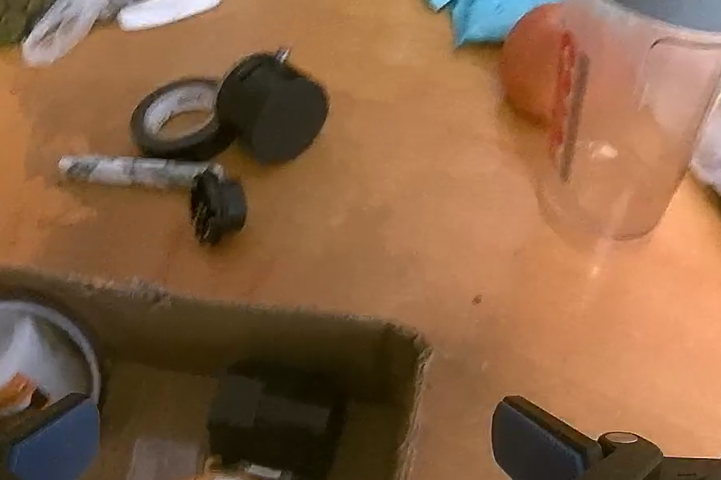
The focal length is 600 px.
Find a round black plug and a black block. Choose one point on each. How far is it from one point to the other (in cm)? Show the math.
Round black plug: pixel (218, 203), depth ≈ 31.6 cm
Black block: pixel (278, 420), depth ≈ 22.5 cm
Difference across the image ≈ 9.7 cm
Depth difference = 31.6 - 22.5 = 9.1 cm
Total distance = sqrt(difference across the image^2 + depth difference^2) = sqrt(9.7^2 + 9.1^2) = 13.3 cm
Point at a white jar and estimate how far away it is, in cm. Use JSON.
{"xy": [13, 367], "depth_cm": 23.5}
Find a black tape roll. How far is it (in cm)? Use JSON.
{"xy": [178, 117], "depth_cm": 41.0}
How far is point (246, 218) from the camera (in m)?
0.347
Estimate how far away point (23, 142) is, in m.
0.430
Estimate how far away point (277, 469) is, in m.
0.227
